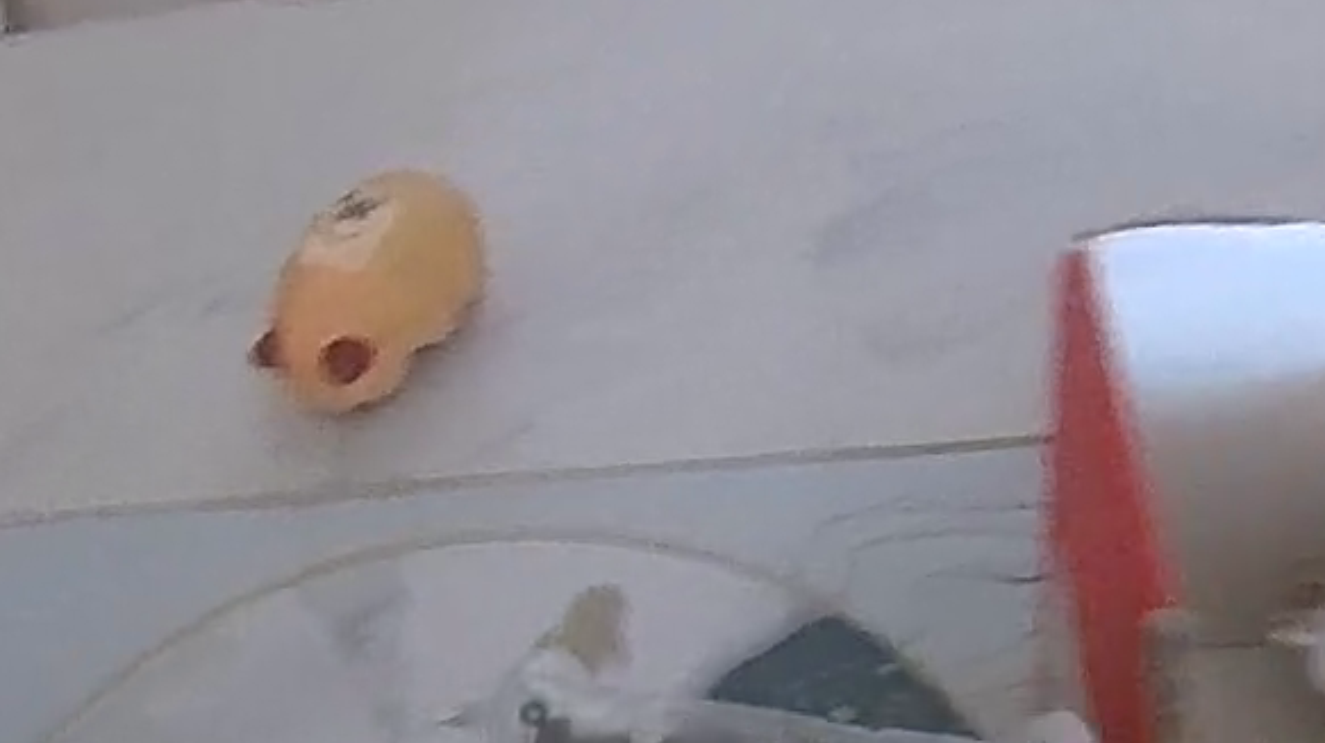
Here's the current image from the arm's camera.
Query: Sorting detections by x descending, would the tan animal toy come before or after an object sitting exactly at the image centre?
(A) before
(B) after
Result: B
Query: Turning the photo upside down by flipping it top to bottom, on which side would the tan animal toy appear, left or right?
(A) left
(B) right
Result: A
